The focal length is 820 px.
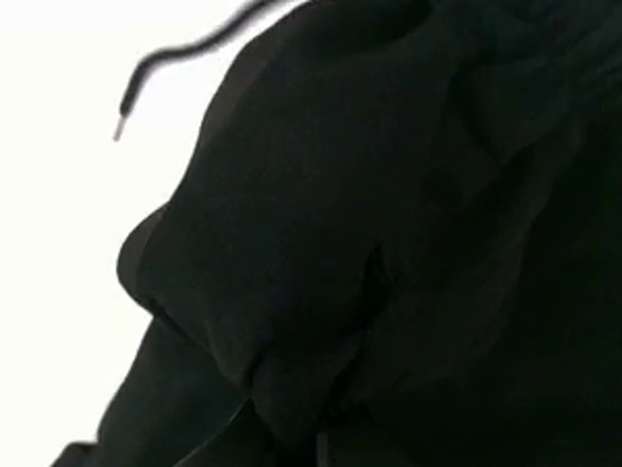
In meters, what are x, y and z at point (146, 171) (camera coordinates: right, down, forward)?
(-0.076, -0.029, 0.383)

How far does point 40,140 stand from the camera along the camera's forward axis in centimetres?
44.3

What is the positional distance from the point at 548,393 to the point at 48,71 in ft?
1.08

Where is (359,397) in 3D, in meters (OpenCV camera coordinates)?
(0.007, 0.024, 0.117)

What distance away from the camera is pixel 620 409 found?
0.616 feet

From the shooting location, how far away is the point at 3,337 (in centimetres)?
50.9

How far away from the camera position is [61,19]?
0.41 meters

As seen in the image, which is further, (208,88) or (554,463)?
(208,88)

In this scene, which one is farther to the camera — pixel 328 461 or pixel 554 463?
pixel 554 463

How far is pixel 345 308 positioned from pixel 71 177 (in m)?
0.34

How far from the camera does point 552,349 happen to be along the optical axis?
18.5cm

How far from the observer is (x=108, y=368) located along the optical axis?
1.410 feet

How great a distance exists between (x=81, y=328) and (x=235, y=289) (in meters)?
0.35

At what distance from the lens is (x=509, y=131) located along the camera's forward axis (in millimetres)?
141

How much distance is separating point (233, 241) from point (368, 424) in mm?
32

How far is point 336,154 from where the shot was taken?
0.388ft

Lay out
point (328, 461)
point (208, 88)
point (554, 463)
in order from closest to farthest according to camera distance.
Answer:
1. point (328, 461)
2. point (554, 463)
3. point (208, 88)

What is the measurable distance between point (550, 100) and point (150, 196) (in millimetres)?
265

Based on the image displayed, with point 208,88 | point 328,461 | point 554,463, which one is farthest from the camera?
point 208,88

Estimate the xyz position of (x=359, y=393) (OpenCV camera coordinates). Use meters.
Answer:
(0.007, 0.023, 0.117)

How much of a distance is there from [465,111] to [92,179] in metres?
0.31

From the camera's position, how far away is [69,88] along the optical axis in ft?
1.37
